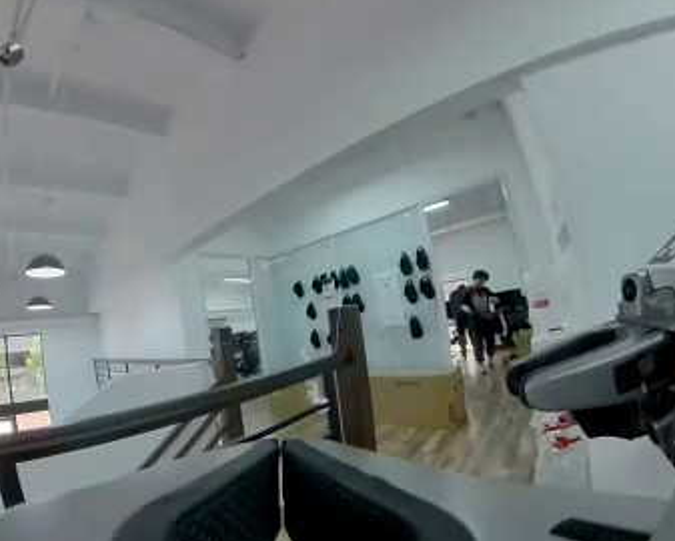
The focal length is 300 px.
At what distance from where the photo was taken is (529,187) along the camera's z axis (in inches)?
112.55

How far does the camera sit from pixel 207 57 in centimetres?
214.3

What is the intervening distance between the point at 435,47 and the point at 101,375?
6333 mm

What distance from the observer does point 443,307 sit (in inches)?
131.42

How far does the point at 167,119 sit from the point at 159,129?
0.163m

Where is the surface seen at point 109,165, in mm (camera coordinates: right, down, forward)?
(-3019, -1518, 3286)

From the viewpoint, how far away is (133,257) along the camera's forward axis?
3561 mm

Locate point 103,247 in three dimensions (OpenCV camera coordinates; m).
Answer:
(-4.063, -0.481, 4.317)

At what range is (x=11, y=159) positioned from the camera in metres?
2.252

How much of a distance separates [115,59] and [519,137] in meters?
3.805

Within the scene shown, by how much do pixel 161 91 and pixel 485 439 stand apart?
4547 millimetres

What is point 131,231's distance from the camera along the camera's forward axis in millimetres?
3603

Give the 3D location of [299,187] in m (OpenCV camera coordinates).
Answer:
(-0.255, -0.588, 2.091)

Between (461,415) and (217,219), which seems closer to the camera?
(217,219)

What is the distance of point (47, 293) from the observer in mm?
4004

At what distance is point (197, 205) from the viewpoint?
8.528 feet

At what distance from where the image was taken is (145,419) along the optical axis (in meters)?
0.724

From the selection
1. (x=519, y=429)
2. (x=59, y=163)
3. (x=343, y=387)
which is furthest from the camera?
(x=59, y=163)

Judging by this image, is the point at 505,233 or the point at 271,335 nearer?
the point at 271,335

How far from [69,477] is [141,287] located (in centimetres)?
297.1

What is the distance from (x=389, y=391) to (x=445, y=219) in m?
3.470

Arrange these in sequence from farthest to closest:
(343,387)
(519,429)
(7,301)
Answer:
1. (7,301)
2. (519,429)
3. (343,387)

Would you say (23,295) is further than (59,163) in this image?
Yes
